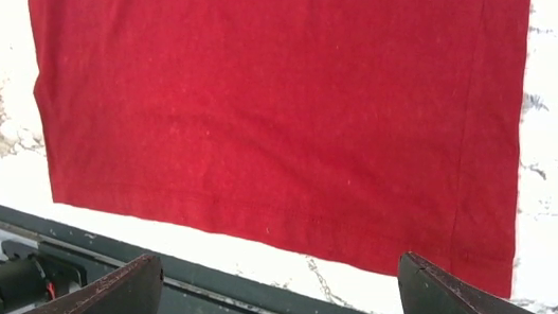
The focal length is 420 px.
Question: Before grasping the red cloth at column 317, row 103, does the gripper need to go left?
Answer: no

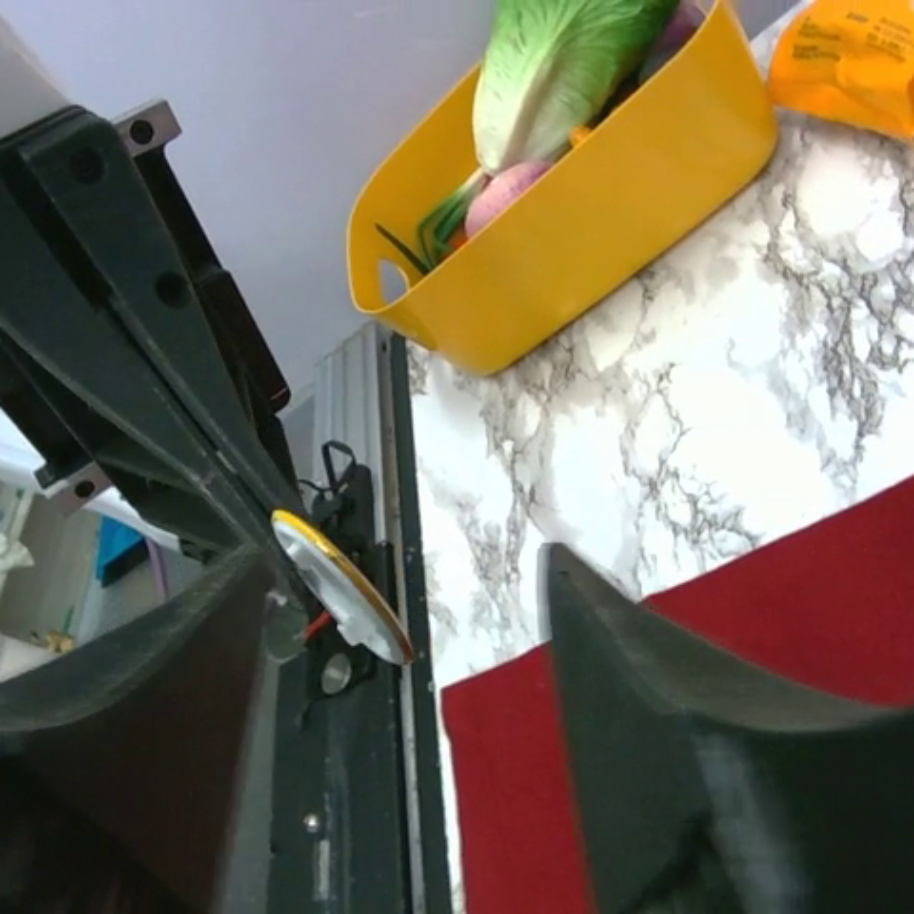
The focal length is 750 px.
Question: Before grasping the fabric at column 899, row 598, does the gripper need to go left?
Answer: no

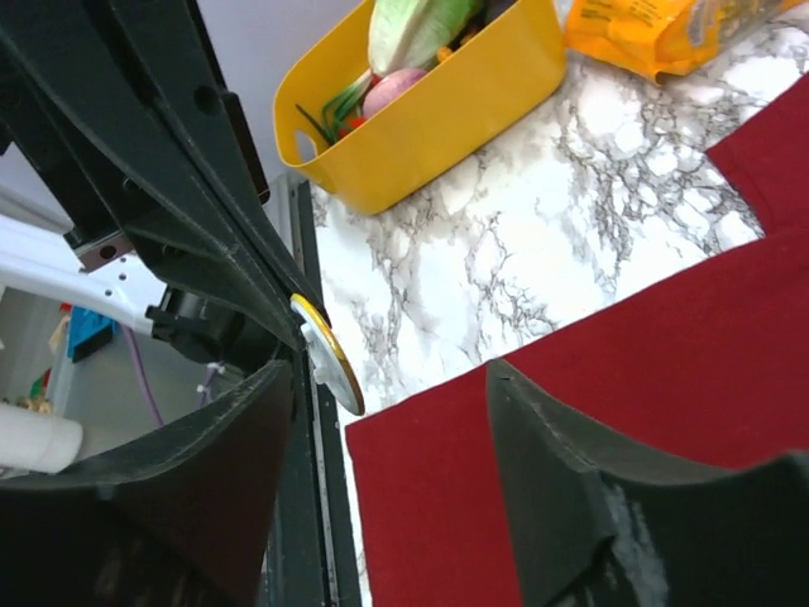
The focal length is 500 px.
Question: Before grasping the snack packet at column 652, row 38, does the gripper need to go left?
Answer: no

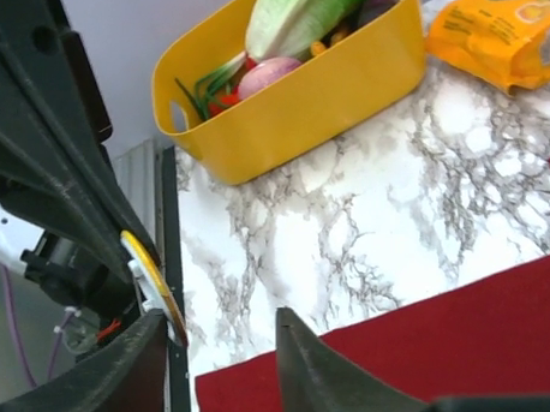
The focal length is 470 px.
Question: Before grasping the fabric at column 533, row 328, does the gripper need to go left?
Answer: no

